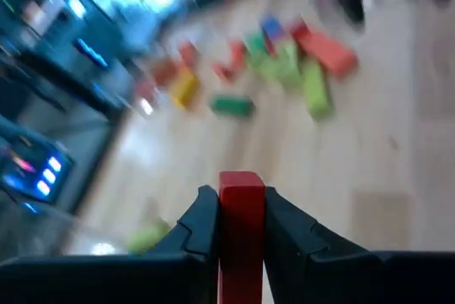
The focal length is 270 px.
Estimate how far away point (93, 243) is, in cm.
46.0
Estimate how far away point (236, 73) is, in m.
0.458
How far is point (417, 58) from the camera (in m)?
0.287
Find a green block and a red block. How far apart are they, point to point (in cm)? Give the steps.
Green block: at (314, 84), depth ≈ 33.2 cm
Red block: at (335, 56), depth ≈ 33.3 cm
Difference in the image plane ≈ 4.4 cm
Depth difference = 33.3 - 33.2 = 0.1 cm
Total distance = √(difference in the image plane² + depth difference²) = √(4.4² + 0.1²) = 4.4 cm
